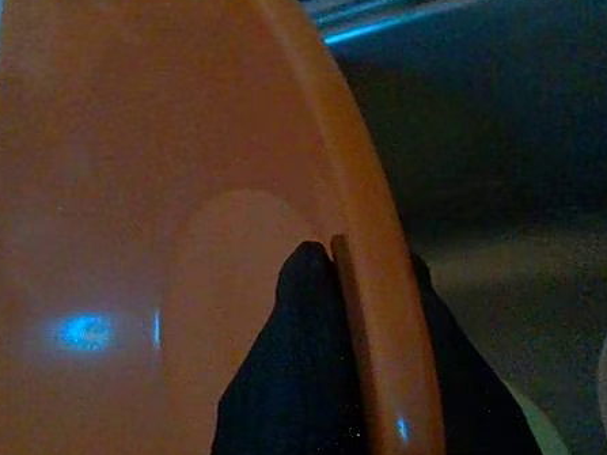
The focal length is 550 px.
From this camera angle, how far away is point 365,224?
69 mm

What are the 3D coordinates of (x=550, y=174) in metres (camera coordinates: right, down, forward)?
(0.145, -0.031, 0.314)

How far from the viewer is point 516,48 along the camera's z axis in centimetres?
28.2

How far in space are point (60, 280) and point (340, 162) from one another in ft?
0.508

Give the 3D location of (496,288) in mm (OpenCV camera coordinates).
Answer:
(117, 37, 324)

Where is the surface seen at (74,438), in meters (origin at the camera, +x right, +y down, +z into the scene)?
(-0.078, 0.072, 0.186)

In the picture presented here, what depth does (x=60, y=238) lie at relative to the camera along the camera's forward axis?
0.191m

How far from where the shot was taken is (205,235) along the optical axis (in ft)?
0.517

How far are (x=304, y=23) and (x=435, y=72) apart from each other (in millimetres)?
234

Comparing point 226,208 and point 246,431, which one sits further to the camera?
point 226,208

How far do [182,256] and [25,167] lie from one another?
0.214ft

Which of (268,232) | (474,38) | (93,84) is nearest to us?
(268,232)

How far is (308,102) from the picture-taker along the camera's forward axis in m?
0.077

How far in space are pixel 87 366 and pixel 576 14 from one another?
0.894ft

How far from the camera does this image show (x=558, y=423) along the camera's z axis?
0.247 metres

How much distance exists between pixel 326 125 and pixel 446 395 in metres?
0.038

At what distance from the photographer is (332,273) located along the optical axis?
7.6cm

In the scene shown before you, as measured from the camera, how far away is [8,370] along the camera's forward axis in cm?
19.8

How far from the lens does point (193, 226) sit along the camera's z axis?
0.163 meters

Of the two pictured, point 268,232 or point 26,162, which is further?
point 26,162

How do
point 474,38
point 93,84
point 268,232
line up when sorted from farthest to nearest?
1. point 474,38
2. point 93,84
3. point 268,232

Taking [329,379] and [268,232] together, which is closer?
[329,379]
